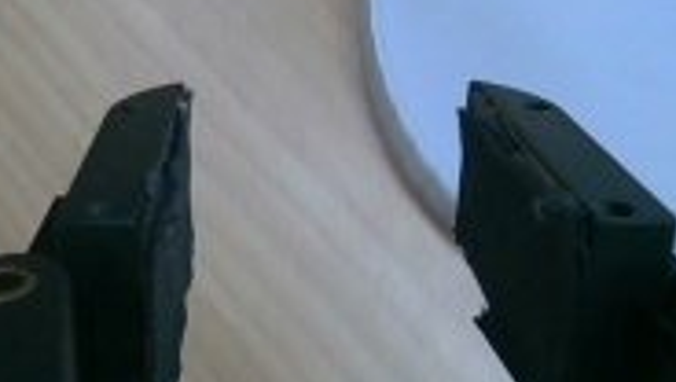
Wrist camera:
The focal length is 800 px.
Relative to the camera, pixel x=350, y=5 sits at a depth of 23.3 centimetres.
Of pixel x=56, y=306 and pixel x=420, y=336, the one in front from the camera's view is pixel x=56, y=306.
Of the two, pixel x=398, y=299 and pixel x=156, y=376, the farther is pixel x=398, y=299.
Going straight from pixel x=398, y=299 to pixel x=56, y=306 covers 15.0 centimetres.
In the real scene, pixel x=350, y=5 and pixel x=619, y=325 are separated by 16.9 centimetres, point to point.
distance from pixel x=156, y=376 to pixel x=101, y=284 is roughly 1.1 centimetres
